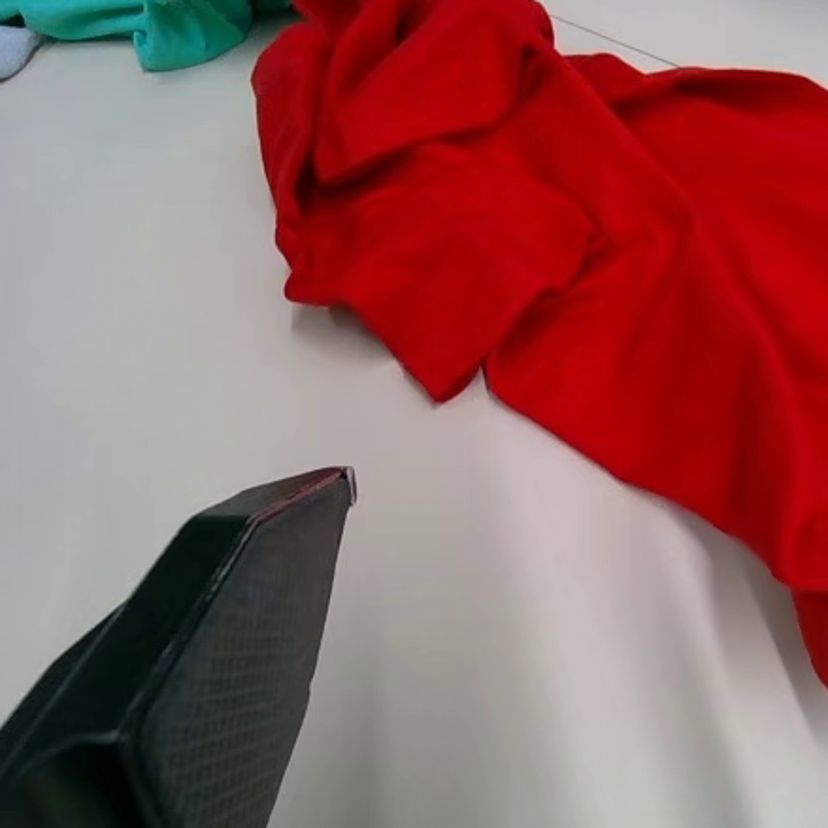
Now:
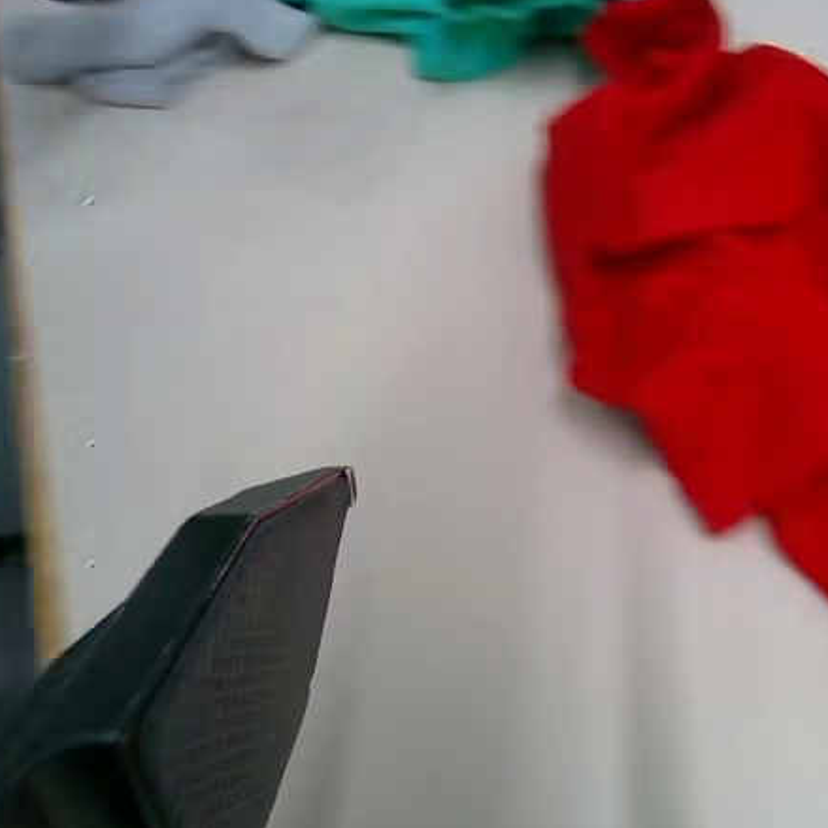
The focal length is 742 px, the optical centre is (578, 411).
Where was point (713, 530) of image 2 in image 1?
[438, 398]
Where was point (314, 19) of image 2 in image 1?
[31, 34]
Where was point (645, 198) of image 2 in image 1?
[347, 126]
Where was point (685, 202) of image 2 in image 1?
[388, 124]
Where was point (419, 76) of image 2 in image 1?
[145, 69]
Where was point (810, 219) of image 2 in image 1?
[514, 119]
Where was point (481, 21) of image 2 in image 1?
[185, 0]
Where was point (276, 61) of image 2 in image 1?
out of view
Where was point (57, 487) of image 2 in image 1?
out of view
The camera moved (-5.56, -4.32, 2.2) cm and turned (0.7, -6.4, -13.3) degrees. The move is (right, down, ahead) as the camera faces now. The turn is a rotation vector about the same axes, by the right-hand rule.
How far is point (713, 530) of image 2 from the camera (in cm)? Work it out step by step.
In image 1: (438, 398)
Lens distortion: small
Without the rotation = (438, 398) rotated by (-0.7, 6.4, 13.3) degrees = (527, 385)
Disparity in x = 527 - 713 = -186 px
Pixels from centre = 527 - 578 = -51 px
Depth = (focal length · move right - pixels from centre · move ahead) / disparity = (742 · (-5.56) - (-51) · 2.2) / (-186) = (-4125.52 - (-112.2)) / (-186) = -4013.32 / (-186) = 21.6 cm
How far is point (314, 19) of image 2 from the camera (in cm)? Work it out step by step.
In image 1: (31, 34)
Lens distortion: too large to triangulate
Depth by eye ≈ 43.3 cm
